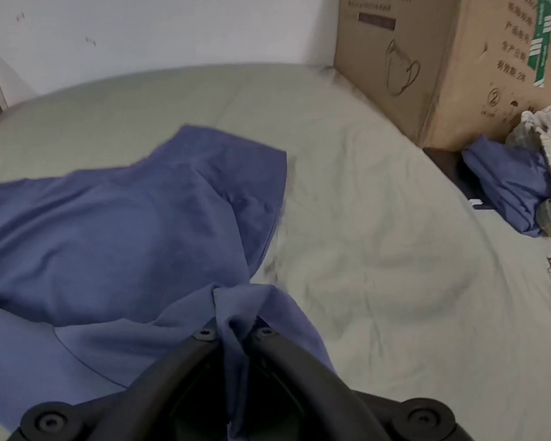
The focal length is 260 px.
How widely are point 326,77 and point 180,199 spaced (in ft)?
2.168

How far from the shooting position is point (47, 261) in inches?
7.64

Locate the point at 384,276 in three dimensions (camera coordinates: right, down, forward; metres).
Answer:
(0.109, 0.056, 0.241)

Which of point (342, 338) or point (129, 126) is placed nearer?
point (342, 338)

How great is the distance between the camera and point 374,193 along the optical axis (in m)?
0.328

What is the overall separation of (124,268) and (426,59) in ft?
1.897

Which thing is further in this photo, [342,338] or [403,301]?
[403,301]

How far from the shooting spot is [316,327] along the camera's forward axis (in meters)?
0.202

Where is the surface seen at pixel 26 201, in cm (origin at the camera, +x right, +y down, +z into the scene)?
(-35.4, -2.2, 24.9)

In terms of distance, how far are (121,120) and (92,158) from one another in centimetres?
14.9

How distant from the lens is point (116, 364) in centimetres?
14.7

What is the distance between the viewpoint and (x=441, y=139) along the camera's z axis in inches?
16.98

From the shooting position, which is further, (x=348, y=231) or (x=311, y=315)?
(x=348, y=231)

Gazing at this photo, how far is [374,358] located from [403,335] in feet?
0.118

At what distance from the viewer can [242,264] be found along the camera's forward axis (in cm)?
22.4

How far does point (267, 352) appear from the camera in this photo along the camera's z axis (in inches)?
3.05

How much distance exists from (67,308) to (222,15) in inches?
36.95

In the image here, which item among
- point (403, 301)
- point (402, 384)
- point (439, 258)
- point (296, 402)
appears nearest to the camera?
point (296, 402)

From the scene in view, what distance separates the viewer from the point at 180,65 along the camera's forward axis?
78.5cm

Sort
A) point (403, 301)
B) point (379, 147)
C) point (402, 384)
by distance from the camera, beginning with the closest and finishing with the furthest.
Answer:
point (402, 384), point (403, 301), point (379, 147)

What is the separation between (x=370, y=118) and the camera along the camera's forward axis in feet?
1.669

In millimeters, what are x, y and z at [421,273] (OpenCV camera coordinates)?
(155, 57, 245)

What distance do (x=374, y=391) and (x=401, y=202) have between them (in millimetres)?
237
